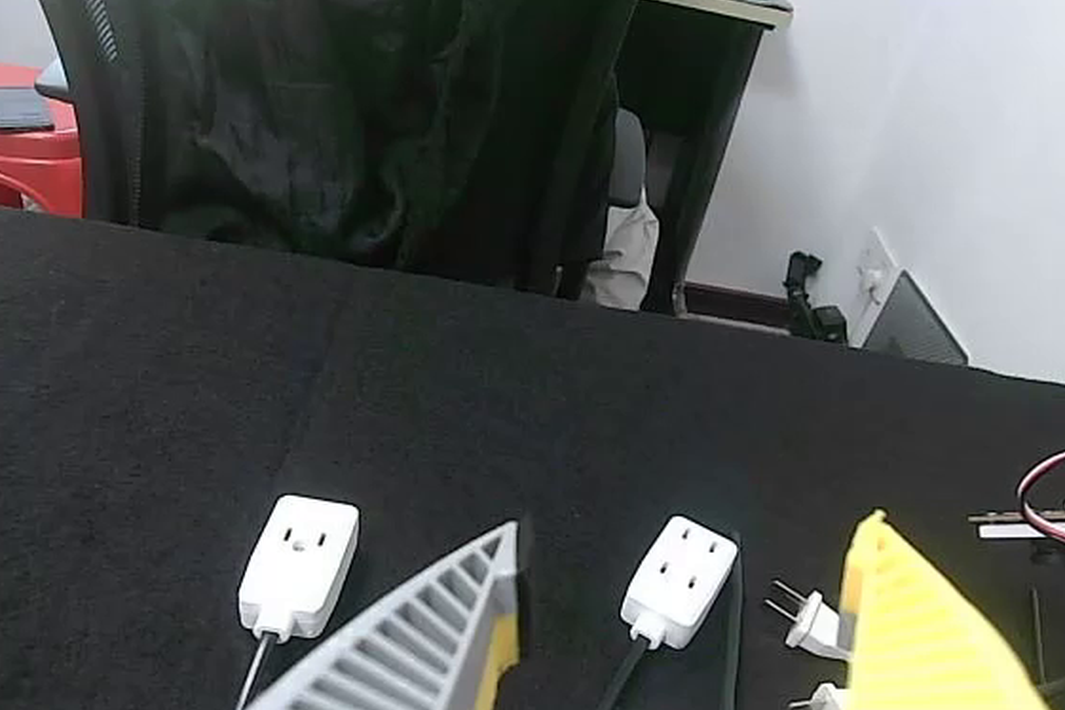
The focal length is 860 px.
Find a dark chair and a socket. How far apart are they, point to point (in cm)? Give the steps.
Dark chair: at (350, 97), depth ~ 56.1 cm
Socket: at (680, 578), depth ~ 32.0 cm
Offset across the image ~ 31.8 cm
Depth offset = 56.1 - 32.0 = 24.1 cm
Total distance = sqrt(offset across the image**2 + depth offset**2) = sqrt(31.8**2 + 24.1**2) = 39.9 cm
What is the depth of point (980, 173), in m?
1.107
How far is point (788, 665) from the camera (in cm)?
32.6
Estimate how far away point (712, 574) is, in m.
0.324
